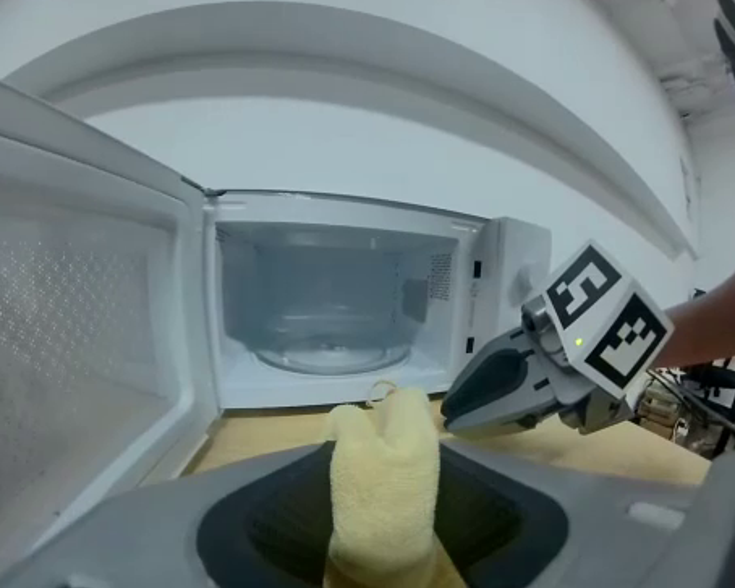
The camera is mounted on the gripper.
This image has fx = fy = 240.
Which would the camera see as farther away: point 225,261 or the cloth near 386,480?

point 225,261

Estimate the distance from the camera to point 379,99. I need it in mm. Digits only.

552

Estimate depth: point 441,104. I need it in mm. Digits only.

590

What's the camera depth reading for point 186,219, in mm? Digits only.

188

What's the depth of point 526,443 in this frame, in mm? Digits only.

219

Estimate the distance from the camera to point 326,332. I need it in mm. Digits only.

492

Tell me the distance from the viewpoint to point 174,342. I need it in mm. Digits only.

179

